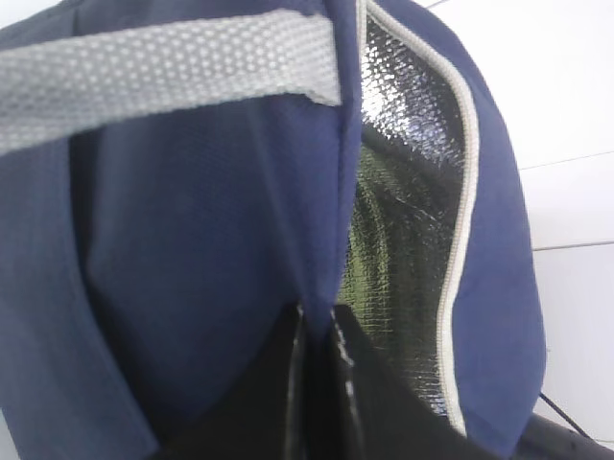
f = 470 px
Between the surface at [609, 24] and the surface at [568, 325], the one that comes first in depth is the surface at [609, 24].
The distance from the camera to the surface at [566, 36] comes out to 65.6 centimetres.
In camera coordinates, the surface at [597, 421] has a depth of 86.6 centimetres.
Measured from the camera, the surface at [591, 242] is 102.4 centimetres away.
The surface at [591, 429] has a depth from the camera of 86.7 centimetres.
